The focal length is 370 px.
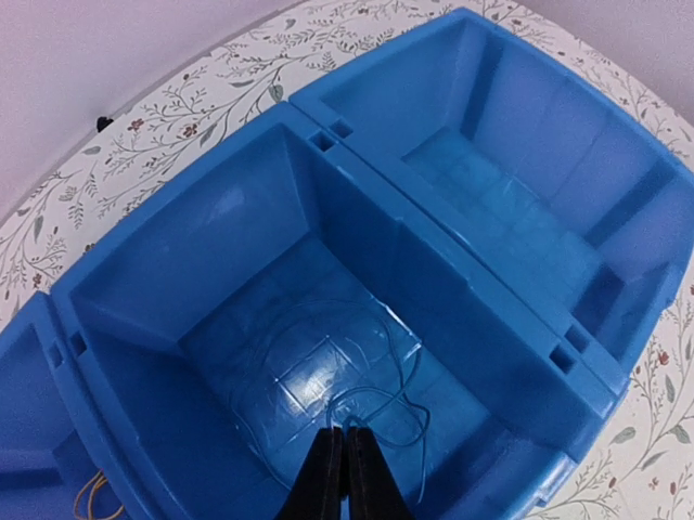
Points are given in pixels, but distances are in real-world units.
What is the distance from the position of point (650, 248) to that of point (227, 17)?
50.0 centimetres

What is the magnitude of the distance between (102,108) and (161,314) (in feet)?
1.01

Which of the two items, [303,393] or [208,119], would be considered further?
[208,119]

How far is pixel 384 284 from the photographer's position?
0.696 ft

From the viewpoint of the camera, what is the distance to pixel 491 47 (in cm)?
20.9

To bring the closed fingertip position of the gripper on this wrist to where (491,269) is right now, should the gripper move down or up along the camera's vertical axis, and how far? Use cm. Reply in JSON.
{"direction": "up", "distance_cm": 4.7}

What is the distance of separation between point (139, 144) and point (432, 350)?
1.064 ft

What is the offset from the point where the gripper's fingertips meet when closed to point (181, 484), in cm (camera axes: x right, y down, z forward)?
(-6.2, 3.6, 1.9)

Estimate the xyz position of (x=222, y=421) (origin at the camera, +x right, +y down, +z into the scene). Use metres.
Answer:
(-0.074, 0.102, 0.202)

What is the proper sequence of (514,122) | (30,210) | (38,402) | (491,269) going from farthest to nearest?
(30,210) → (514,122) → (38,402) → (491,269)

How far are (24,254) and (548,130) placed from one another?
47.5cm

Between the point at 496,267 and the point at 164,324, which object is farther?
the point at 164,324

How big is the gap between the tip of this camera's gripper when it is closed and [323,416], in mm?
130

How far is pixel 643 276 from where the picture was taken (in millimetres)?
214

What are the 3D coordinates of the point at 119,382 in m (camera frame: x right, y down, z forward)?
(-0.094, 0.054, 0.130)

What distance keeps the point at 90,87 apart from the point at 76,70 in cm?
2.8

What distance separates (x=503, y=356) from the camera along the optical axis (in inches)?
5.63

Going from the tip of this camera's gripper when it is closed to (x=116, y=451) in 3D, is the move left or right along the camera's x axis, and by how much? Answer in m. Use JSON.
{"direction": "left", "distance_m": 0.086}

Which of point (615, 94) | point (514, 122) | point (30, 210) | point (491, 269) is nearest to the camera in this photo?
point (491, 269)

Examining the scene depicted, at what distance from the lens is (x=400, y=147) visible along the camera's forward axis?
274mm

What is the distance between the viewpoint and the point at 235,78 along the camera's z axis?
1.138ft

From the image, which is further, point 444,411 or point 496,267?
point 444,411

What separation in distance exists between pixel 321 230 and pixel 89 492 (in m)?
0.26

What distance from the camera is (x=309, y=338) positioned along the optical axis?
0.23 m

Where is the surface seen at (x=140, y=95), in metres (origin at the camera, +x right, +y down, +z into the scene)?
(-0.243, -0.191, 0.369)

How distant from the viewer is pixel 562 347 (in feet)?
0.39

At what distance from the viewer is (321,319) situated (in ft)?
0.78
